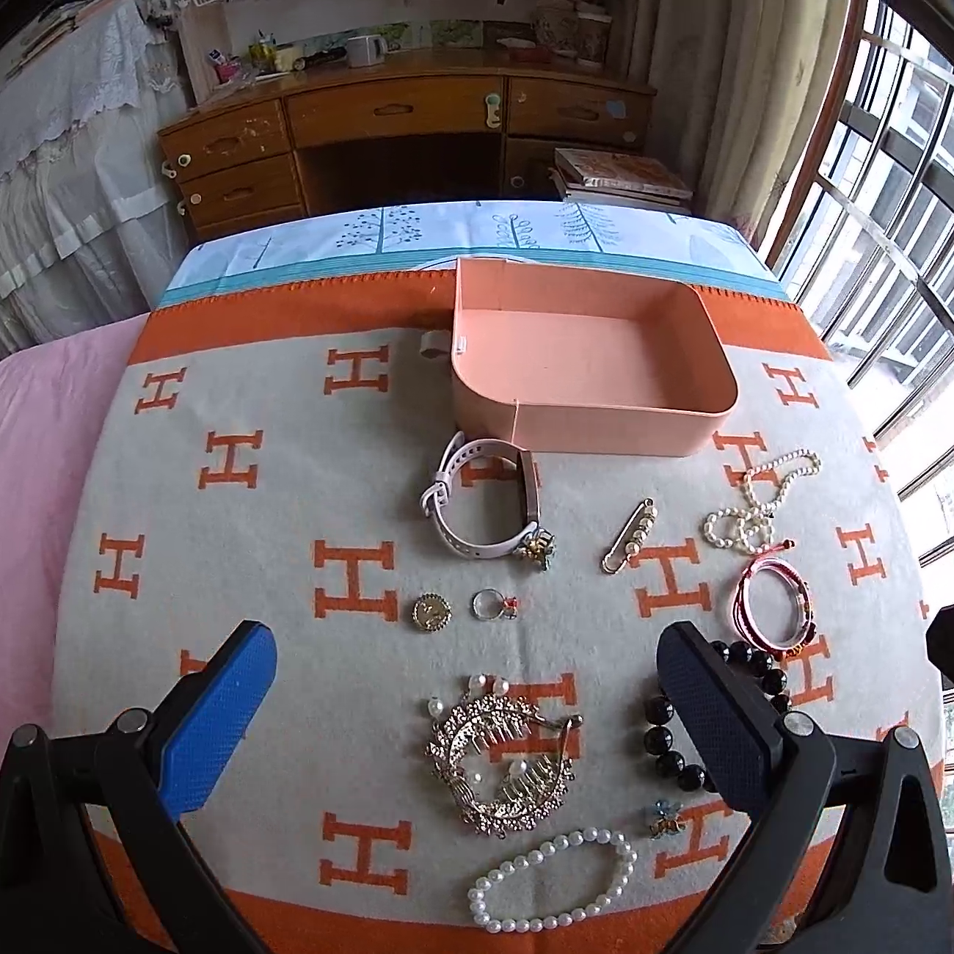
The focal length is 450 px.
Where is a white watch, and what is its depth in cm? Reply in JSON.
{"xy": [532, 541], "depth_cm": 22.9}
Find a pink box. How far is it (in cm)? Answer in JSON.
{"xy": [565, 359], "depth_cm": 30.1}
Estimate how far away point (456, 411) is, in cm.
26.1
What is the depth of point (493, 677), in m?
0.21
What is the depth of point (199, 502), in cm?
25.8
